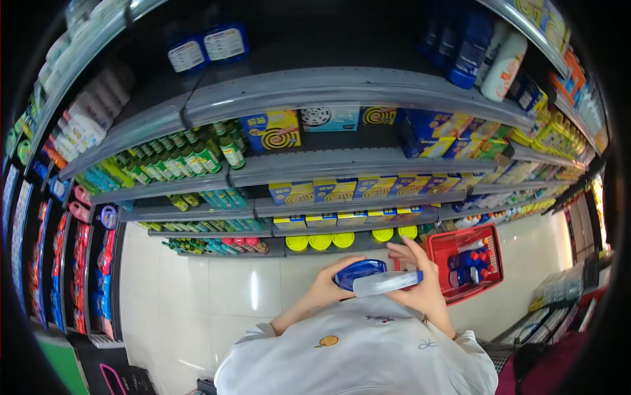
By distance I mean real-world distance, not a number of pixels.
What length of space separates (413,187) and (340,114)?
0.372 metres

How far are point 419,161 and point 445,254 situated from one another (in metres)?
0.676

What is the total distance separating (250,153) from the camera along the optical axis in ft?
1.708

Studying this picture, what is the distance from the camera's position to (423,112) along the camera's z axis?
34.6 centimetres

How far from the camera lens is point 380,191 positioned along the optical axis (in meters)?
0.666

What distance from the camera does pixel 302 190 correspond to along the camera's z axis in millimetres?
638

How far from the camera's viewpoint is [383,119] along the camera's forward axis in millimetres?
528

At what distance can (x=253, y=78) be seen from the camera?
30.5 centimetres

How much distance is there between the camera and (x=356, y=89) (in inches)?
11.32

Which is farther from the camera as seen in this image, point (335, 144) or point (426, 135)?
point (335, 144)

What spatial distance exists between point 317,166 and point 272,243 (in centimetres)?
87.3

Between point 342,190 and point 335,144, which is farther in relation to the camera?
point 342,190

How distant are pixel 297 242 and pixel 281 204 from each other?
1.804 feet

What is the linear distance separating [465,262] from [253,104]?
1090 millimetres

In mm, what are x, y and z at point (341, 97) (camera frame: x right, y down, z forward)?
(52, -169, 305)

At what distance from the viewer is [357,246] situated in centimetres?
130.5

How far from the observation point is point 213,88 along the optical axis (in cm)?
30.5

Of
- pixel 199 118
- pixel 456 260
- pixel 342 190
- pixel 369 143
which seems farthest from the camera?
pixel 456 260

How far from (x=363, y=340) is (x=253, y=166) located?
1.517ft

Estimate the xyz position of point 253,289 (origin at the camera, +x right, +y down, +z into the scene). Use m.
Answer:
(-1.078, 1.745, 3.484)

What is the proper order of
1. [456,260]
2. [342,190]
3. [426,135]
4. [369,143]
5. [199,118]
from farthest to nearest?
[456,260]
[342,190]
[369,143]
[426,135]
[199,118]

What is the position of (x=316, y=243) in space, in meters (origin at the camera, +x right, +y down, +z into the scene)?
(0.038, 0.270, 1.182)
